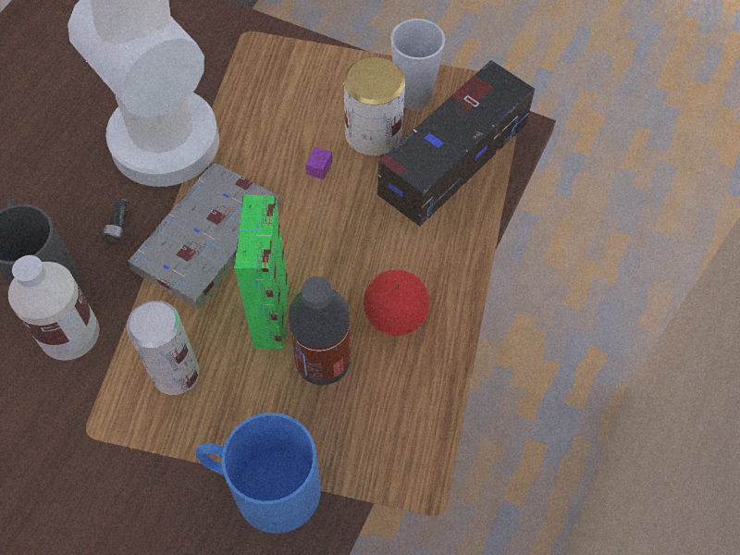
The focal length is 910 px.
Say the depth of the bottle located at [53, 308]. Answer in centimetres.
The depth is 94.7 centimetres.
depth check: the bolt located at [116, 223] vs the can located at [163, 347], which is farther
The bolt is the farther one.
Depth of point [509, 106] from the viewer? Answer in centimetres.
It's 112.8 centimetres away.
Distance of the box located at [454, 142] from the lens? Answer in centimetres.
Around 110.0 centimetres.
Camera-to-point [216, 167] range? Answer in centimetres.
114.0 centimetres or so.
Estimate the distance from the camera to point [178, 223]. Answer in centimetres.
I'd estimate 110.0 centimetres.
Where along the depth axis is point [497, 58], counting from the camera? Answer in centimetres.
Close to 215.7 centimetres.
Which is the more distant of point [382, 518] and point [163, 380]?
I'd go with point [382, 518].
